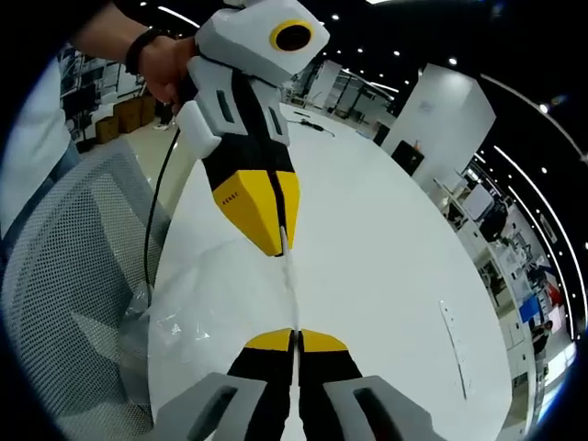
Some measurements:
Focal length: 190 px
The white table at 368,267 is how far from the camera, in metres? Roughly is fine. Looks like 0.37 metres.
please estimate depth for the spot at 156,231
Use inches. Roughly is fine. Approximately 10 inches.
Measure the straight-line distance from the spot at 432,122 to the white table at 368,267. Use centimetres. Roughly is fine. 247 centimetres
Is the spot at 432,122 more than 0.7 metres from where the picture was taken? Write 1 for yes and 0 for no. 1
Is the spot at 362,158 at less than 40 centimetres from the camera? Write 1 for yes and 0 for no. 0
